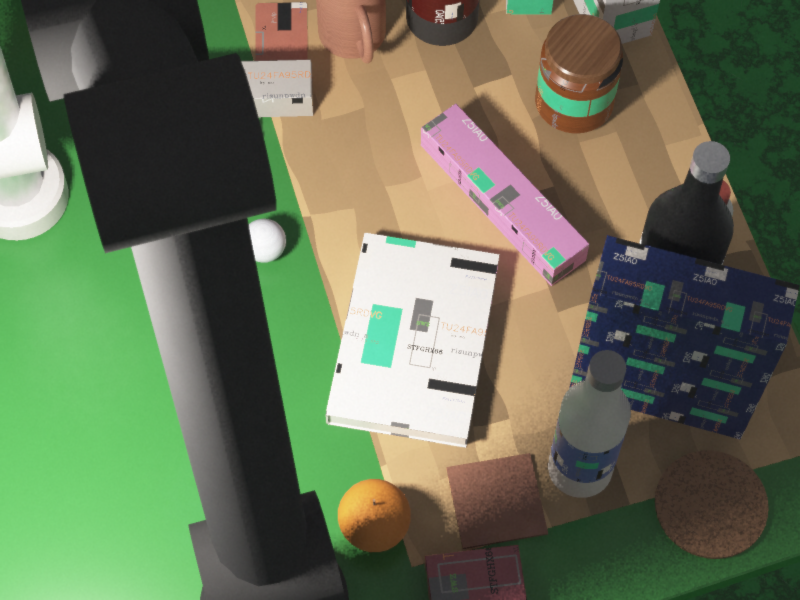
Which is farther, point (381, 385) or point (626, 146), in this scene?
point (626, 146)

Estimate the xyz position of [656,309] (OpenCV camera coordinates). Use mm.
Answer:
(213, 8, 1484)

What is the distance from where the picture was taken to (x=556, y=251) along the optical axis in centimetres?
171.0

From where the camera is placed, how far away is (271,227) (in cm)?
171.6

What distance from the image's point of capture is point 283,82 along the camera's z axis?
179.2 cm

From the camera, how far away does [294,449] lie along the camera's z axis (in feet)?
5.449

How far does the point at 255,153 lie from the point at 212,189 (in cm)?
3.3

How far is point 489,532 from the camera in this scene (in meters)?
1.621

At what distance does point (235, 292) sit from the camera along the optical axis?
3.789 ft

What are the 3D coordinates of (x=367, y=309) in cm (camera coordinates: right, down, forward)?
(-3.1, 0.9, 169.7)

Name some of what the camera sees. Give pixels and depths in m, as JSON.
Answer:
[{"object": "ball", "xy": [267, 239], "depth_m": 1.711}, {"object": "card", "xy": [281, 31], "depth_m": 1.861}]

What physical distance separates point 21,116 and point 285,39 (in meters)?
0.332

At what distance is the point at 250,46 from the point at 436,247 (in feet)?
1.026

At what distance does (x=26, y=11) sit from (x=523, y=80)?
31.59 inches

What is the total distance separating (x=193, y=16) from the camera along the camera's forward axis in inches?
44.98

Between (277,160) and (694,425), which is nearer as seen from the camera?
(694,425)

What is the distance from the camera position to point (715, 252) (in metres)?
1.537

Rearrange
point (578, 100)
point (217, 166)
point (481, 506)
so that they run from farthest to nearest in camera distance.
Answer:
point (578, 100), point (481, 506), point (217, 166)
